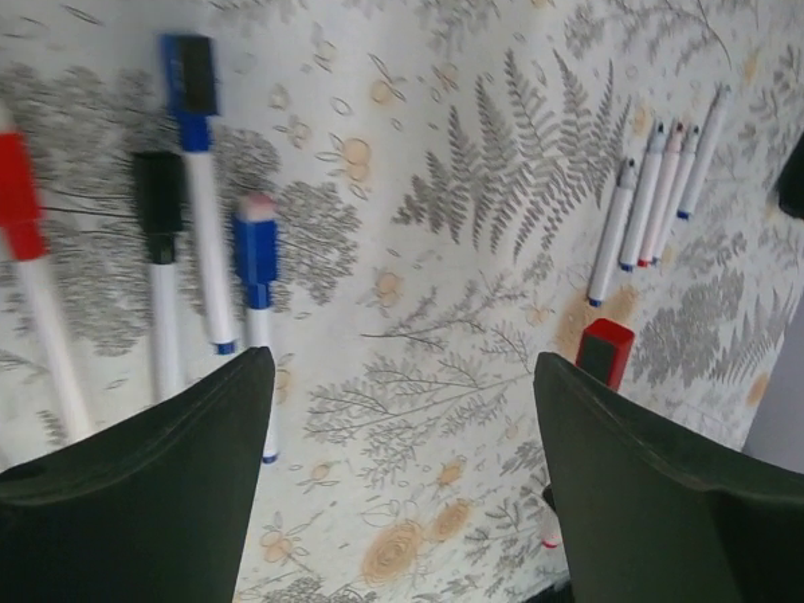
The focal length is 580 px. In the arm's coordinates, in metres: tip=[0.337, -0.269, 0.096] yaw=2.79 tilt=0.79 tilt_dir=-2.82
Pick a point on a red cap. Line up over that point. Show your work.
Red cap: pixel (647, 262)
Where the gripper would land: (274, 270)
Gap right in the picture ≈ 0.244 m
Gap up in the picture ≈ -0.053 m
Picture right, in the arm's axes = (cos(yaw), sin(yaw)) = (cos(2.79), sin(2.79)) = (-0.939, 0.344)
Picture up, in the arm's axes = (-sin(yaw), cos(yaw)) = (-0.344, -0.939)
Move = gap right × picture right + gap up × picture up = 0.244 × (-0.939, 0.344) + (-0.053) × (-0.344, -0.939) = (-0.211, 0.134) m
Target = tip + move = (0.337, -0.269) + (-0.211, 0.134) = (0.126, -0.135) m
Distance to move = √((-0.211)² + 0.134²) = 0.250 m
Lined up already (within 0.02 m)? 0.250 ≥ 0.02, so no
